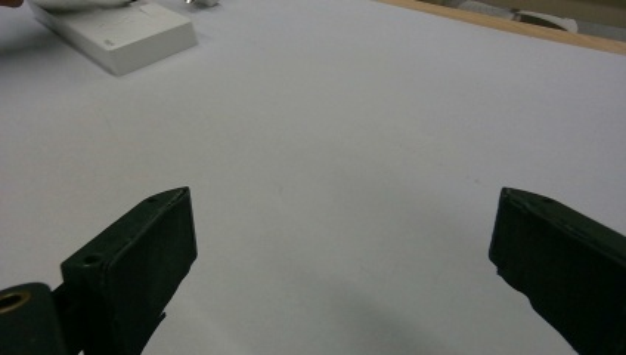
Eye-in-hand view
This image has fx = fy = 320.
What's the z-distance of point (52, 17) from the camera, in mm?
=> 330 millimetres
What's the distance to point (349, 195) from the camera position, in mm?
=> 187 millimetres
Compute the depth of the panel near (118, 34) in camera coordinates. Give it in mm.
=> 291 millimetres
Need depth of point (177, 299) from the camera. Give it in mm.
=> 146 millimetres
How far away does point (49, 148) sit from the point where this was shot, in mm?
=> 221 millimetres
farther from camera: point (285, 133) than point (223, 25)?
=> No
